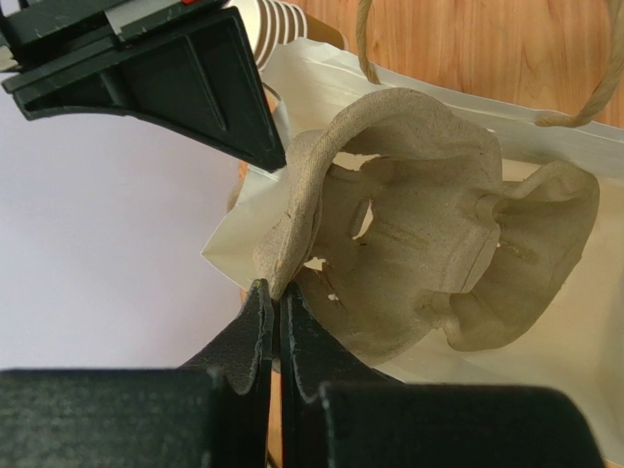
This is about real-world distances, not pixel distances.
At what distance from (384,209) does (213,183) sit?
651 mm

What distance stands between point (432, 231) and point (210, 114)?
4.50 inches

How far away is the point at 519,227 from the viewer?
0.189m

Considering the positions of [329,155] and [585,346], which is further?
[585,346]

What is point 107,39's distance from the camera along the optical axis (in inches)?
6.40

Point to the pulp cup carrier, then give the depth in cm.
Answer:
(427, 253), 16.5 cm

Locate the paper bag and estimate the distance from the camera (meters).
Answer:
(623, 322), 0.357 meters

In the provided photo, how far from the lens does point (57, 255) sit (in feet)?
1.996

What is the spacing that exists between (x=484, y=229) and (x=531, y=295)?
0.166ft

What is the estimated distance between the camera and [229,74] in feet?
0.639

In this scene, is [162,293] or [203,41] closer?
[203,41]

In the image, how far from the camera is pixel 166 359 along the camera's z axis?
28.79 inches

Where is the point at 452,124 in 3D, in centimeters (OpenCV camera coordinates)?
(4.5, -3.5, 13.9)

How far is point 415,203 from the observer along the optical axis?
166 mm

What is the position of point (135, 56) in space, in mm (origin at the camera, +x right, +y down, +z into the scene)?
(-73, -73, 170)

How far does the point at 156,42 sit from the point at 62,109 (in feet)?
0.159

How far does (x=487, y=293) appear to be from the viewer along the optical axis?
0.193 m

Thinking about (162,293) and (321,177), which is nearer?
(321,177)

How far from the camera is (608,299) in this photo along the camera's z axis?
36.7cm
